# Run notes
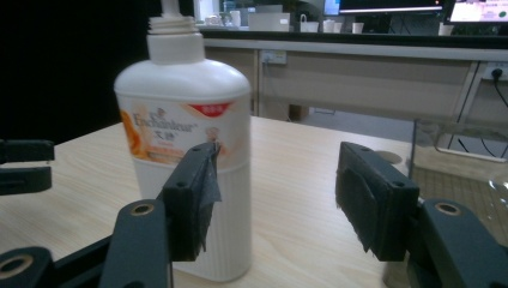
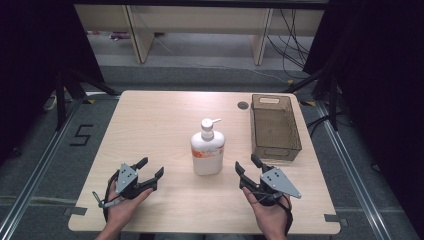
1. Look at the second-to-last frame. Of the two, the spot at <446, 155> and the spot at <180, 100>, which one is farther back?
the spot at <446, 155>
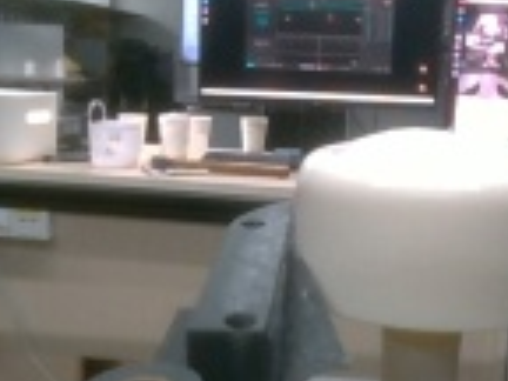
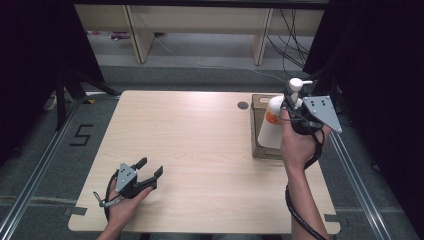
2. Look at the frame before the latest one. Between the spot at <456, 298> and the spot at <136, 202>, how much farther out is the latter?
1.122 m
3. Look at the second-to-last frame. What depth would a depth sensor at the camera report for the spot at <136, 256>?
1.614 m
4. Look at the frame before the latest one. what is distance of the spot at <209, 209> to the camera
1.189 m
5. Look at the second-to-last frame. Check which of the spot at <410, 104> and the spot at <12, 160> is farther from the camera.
the spot at <410, 104>
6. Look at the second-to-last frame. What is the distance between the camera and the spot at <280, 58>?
1.920 m
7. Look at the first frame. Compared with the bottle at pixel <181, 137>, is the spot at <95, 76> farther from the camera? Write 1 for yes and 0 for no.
1
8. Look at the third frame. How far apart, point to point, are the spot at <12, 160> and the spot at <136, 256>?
0.325 m
